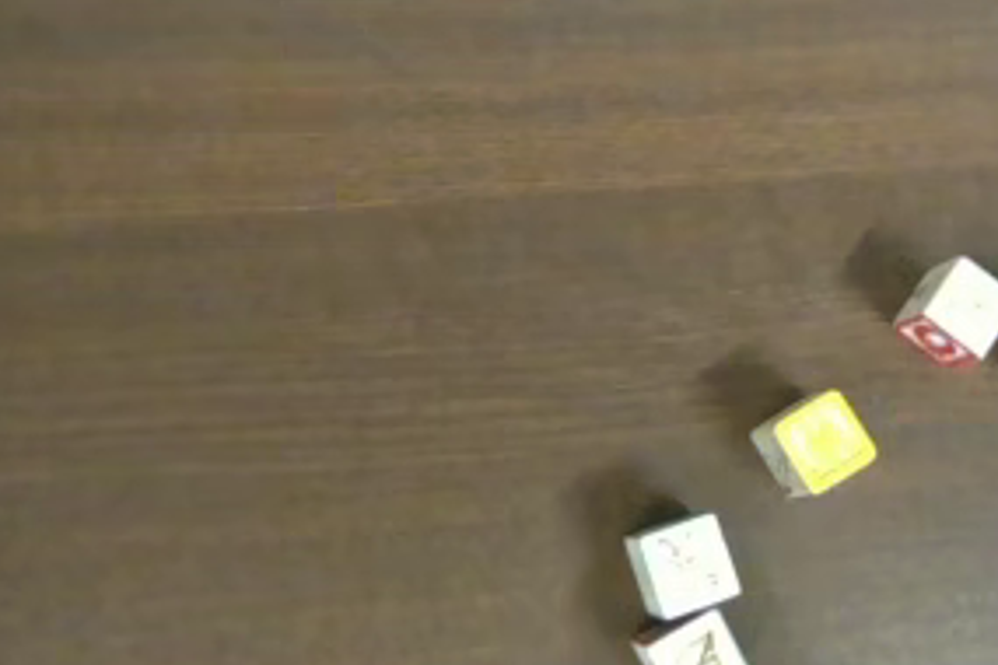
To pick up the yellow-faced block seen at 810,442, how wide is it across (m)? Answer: about 0.036 m
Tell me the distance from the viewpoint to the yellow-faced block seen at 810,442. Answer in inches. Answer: about 17.0 in
